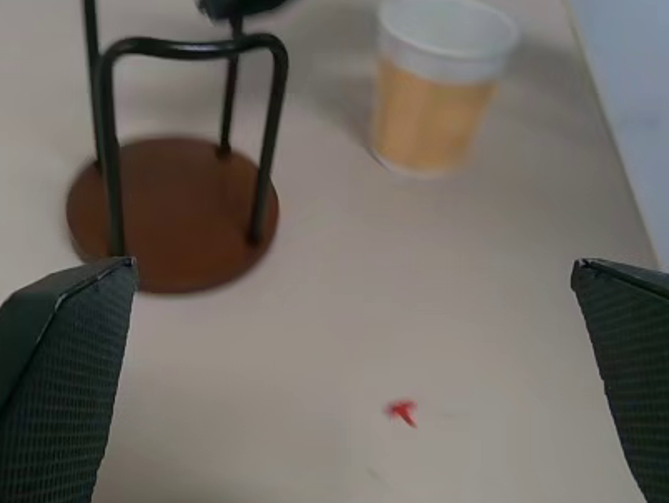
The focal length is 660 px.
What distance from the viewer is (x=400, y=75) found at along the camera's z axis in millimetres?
334

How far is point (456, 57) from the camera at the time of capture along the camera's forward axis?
0.32m

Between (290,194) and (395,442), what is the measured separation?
0.15 meters

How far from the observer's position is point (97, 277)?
8.6 cm

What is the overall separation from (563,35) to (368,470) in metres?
0.40

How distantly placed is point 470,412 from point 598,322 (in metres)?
0.18

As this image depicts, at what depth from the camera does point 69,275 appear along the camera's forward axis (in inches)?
3.40

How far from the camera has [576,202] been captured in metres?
0.38

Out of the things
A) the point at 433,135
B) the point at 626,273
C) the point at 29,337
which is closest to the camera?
the point at 29,337

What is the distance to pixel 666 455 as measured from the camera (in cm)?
8.3

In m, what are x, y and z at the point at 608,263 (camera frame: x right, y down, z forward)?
(0.041, 0.002, 0.101)

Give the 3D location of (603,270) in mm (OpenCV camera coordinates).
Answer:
(40, 3, 100)

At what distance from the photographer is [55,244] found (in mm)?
305

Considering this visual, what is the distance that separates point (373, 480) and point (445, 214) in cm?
16.1

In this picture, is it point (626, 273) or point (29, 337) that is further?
point (626, 273)

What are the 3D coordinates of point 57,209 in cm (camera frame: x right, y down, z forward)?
(-14.0, -2.1, 32.2)

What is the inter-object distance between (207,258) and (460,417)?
0.432 feet

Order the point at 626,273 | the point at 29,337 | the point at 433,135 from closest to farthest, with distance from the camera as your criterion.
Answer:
the point at 29,337 < the point at 626,273 < the point at 433,135

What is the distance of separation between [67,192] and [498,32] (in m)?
0.24

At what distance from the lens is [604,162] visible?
40.6 cm

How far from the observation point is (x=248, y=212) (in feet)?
1.09

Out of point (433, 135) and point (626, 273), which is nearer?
point (626, 273)
